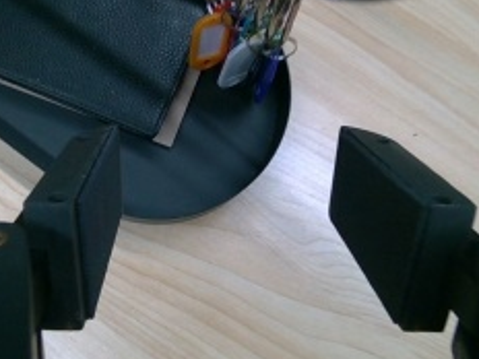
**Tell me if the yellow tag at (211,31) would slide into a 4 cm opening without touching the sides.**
Yes.

